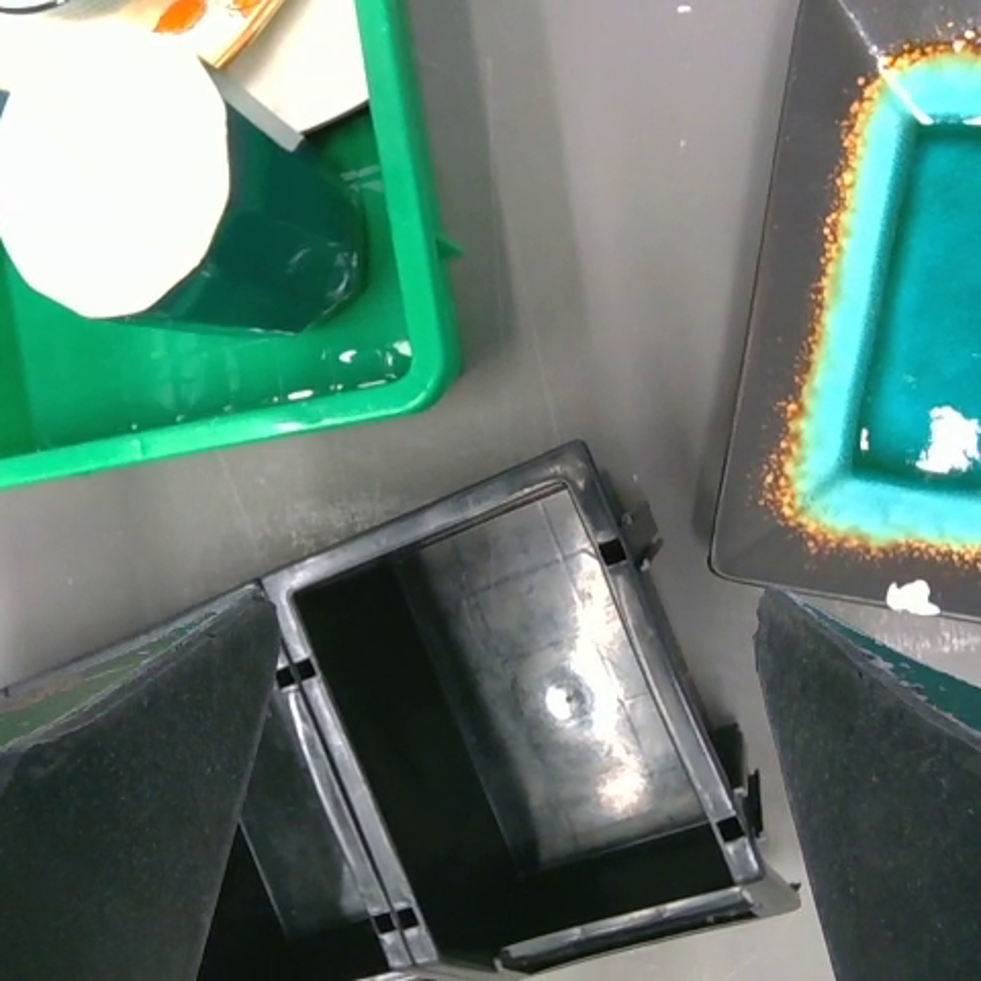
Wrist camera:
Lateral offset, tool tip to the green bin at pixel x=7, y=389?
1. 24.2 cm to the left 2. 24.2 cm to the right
1.
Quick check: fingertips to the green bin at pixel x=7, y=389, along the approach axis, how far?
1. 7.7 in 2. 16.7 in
1.
